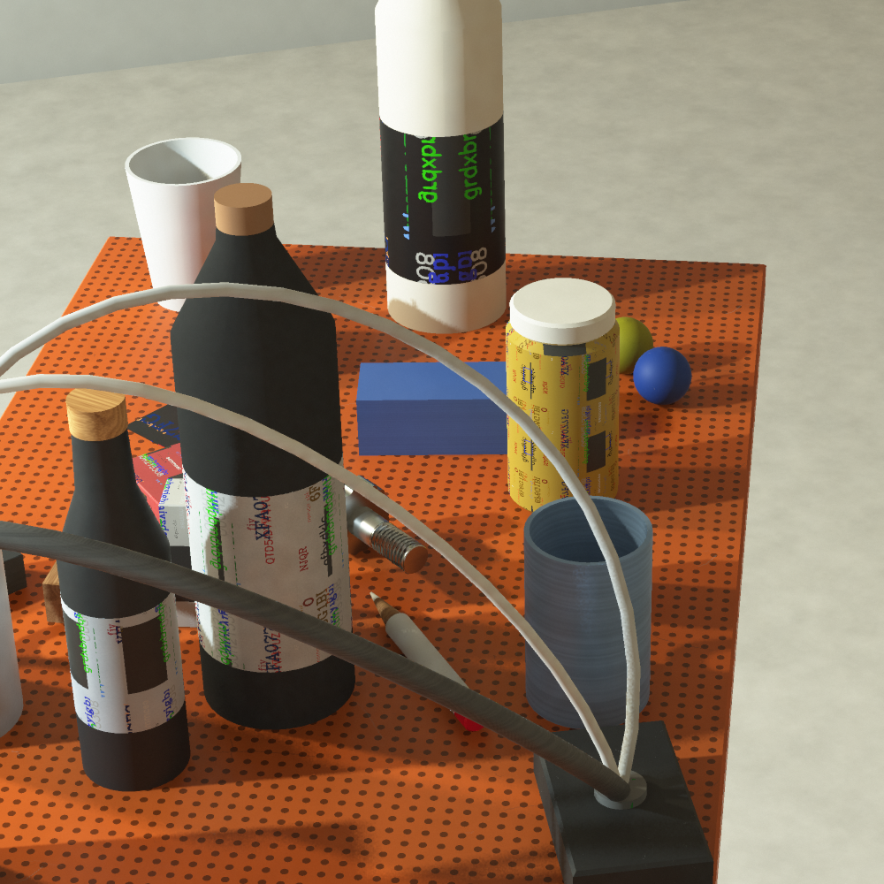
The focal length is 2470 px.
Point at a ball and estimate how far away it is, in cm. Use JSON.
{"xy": [662, 376], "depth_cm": 166.8}
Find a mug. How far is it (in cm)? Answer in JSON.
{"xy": [585, 607], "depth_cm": 134.1}
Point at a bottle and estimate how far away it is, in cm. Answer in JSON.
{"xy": [260, 485], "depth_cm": 130.8}
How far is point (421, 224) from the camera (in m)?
1.75
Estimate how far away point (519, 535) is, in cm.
155.7
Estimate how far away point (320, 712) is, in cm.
139.5
